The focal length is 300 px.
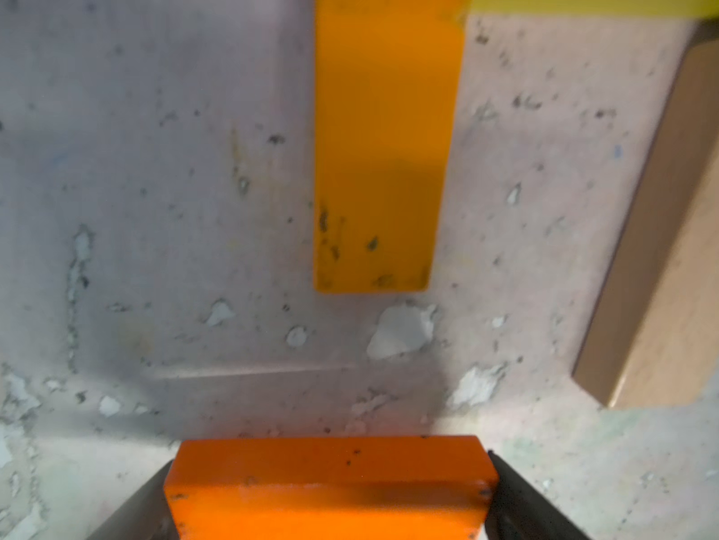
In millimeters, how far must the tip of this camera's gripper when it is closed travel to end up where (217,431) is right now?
39

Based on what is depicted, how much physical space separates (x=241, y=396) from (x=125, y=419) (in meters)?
0.038

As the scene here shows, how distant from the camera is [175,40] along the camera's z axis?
2.41 inches

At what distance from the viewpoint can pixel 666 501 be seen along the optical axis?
14.2 centimetres

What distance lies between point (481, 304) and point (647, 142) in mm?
54

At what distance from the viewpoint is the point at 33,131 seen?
6.1 cm

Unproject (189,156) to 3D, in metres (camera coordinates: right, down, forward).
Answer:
(-0.040, -0.024, 0.068)

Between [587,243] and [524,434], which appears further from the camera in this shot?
[524,434]

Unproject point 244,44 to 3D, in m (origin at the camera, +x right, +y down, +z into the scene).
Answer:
(-0.024, -0.044, 0.064)

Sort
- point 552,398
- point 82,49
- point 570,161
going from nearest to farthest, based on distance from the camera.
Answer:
point 82,49 → point 570,161 → point 552,398

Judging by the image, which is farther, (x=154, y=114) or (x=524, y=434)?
(x=524, y=434)

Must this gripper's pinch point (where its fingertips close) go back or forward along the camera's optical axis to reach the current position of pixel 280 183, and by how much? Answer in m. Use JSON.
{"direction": "back", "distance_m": 0.018}

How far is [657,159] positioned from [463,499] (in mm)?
94

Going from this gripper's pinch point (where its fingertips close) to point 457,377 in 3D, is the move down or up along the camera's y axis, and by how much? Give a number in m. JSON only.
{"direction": "up", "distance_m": 0.023}

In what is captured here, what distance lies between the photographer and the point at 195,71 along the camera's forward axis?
63 mm

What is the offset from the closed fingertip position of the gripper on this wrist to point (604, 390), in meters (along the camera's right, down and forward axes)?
(0.083, -0.022, 0.006)

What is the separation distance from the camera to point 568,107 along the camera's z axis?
0.258 feet

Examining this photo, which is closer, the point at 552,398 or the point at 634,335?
the point at 634,335

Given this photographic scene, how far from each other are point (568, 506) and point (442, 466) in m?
0.099

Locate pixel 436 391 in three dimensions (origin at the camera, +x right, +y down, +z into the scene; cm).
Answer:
(2.5, 3.8, 10.1)

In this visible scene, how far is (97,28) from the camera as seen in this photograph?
5.8 centimetres

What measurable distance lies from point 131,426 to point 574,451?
161mm

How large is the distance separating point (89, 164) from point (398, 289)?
76 mm

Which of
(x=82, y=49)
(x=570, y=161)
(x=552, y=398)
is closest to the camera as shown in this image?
(x=82, y=49)

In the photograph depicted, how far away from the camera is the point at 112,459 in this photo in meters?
0.091

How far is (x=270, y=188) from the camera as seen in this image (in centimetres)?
7.3

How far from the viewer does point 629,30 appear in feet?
0.248
